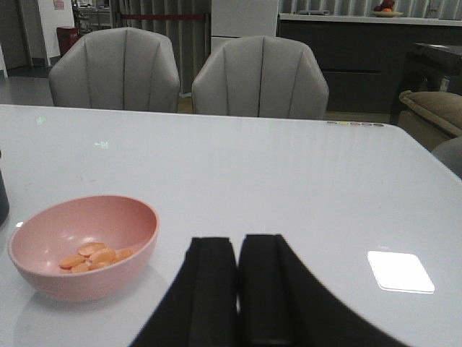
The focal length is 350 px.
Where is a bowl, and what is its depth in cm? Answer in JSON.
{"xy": [120, 222], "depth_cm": 40.5}
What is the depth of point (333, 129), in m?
0.83
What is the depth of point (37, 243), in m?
0.35
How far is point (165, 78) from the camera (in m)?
1.28
